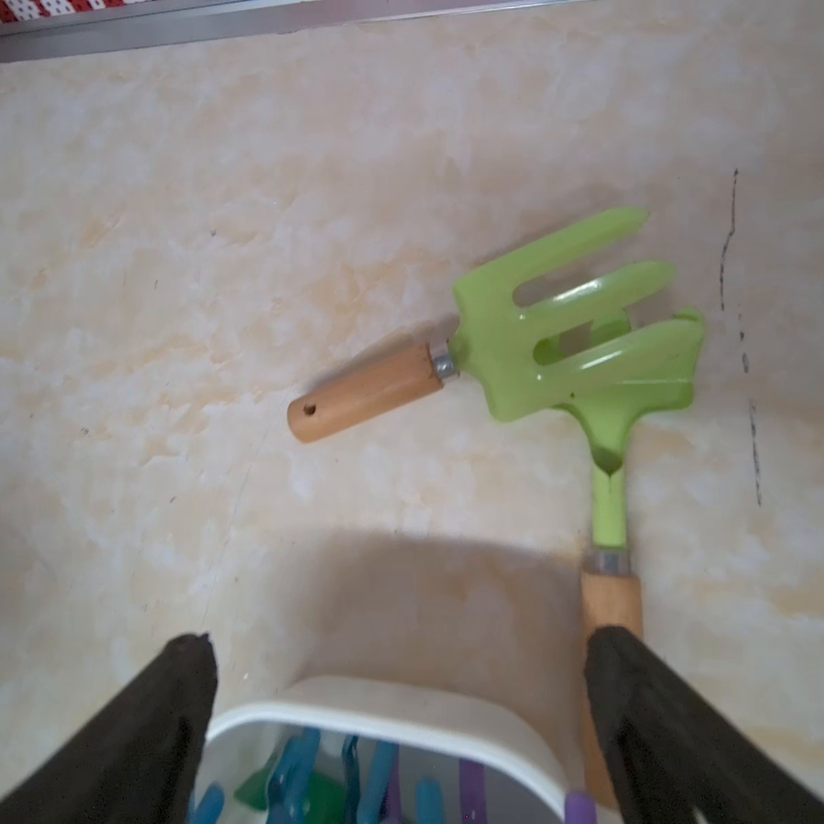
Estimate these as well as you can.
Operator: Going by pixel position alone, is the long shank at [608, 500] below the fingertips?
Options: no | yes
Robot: no
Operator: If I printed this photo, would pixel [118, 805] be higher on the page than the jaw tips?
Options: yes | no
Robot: no
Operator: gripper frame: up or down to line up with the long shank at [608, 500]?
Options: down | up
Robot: down
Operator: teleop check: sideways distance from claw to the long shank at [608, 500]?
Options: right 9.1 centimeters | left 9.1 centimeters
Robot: right 9.1 centimeters
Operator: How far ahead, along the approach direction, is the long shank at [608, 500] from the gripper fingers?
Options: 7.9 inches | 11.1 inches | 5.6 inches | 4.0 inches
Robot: 4.0 inches
